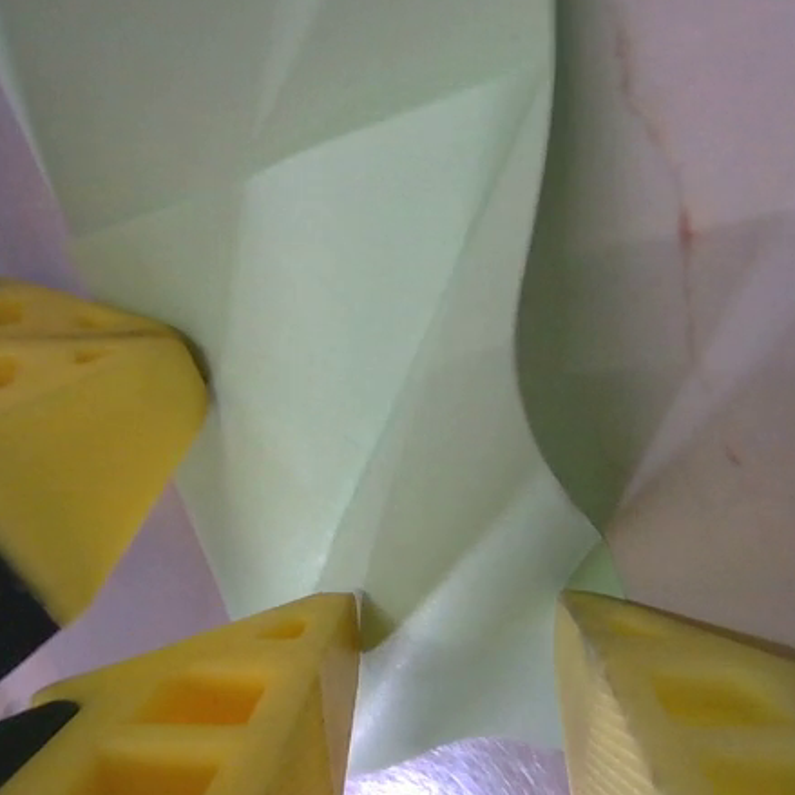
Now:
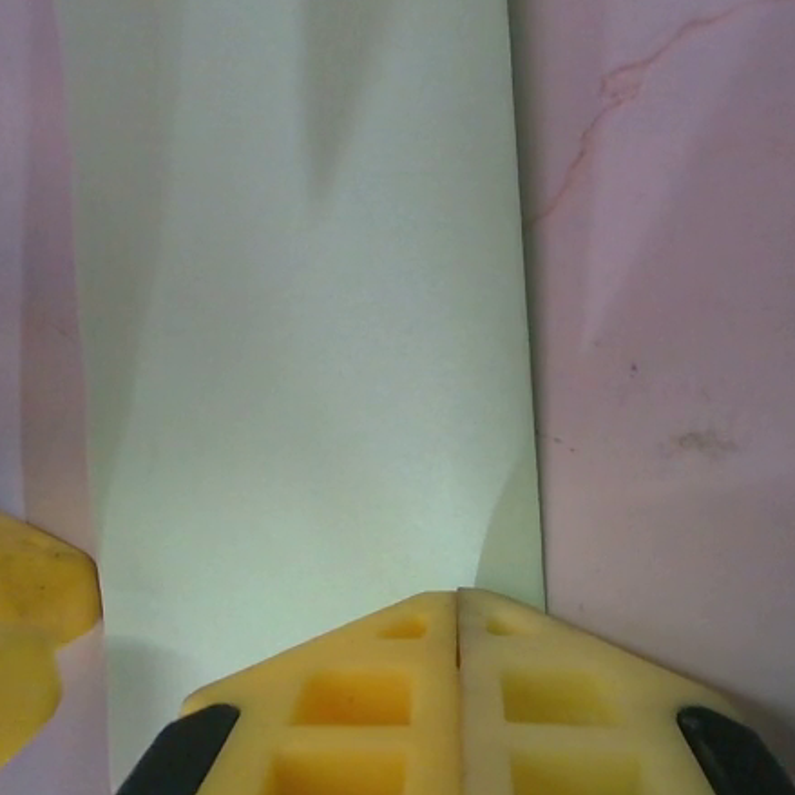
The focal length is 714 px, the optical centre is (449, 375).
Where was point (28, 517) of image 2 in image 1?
[37, 258]
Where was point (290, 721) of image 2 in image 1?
on the gripper
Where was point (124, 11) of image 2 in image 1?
out of view
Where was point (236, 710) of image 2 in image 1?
on the gripper
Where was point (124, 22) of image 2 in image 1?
out of view
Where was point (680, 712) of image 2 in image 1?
on the gripper
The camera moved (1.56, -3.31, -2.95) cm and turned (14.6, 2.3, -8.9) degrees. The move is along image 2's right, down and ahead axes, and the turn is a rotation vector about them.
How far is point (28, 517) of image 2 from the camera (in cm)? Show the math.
Match in image 1: (37, 258)
Lens distortion: small
With the camera's turn undone = (37, 258) rotated by (-14.6, -2.3, 8.9) degrees = (16, 375)
Shift in y = 375 - 517 = -142 px
Pixels from centre = 375 - 375 = 0 px
Depth = (focal length * move down - pixels from centre * move ahead) / shift = (714 * (-3.31) - 0 * (-2.95)) / (-142) = (-2363.34 - 0) / (-142) = -2363.34 / (-142) = 16.6 cm
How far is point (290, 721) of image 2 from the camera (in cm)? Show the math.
Match in image 1: it moves with the camera, so can't triangulate
Estimated depth ~ 6.3 cm
